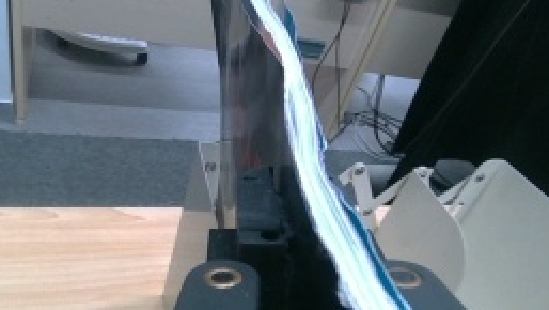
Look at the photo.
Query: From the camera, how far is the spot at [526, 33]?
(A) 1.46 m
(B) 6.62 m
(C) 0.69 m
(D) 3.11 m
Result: (A)
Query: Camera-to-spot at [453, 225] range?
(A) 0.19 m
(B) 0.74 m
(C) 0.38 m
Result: (C)
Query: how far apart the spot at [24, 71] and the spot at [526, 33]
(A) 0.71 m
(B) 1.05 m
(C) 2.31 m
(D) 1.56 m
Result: (D)
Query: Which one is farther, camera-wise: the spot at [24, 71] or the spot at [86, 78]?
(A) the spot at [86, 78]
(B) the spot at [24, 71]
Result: (A)
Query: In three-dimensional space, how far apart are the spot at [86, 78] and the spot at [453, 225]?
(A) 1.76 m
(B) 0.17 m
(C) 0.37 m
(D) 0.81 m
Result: (A)
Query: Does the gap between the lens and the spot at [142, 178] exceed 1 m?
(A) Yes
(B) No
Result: (A)
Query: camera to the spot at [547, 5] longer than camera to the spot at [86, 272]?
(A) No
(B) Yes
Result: (B)
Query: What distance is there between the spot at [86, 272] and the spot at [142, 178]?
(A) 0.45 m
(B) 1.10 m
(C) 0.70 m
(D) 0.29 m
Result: (B)
